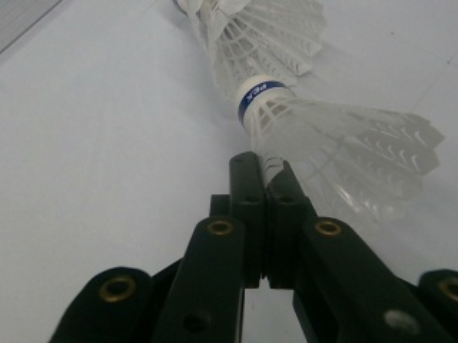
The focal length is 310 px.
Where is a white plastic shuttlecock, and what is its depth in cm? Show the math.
Location: (357, 150)
Endpoints: (249, 135), (421, 180)
Span in the image = sqrt((421 - 249)**2 + (180 - 135)**2) = 178 px
True span ~ 7.5 cm
Distance from the camera = focal length * true span / span in the image = 310 * 7.5 / 178 = 13.1 cm
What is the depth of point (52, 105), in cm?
20.1
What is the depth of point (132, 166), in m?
0.176
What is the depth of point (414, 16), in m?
0.182
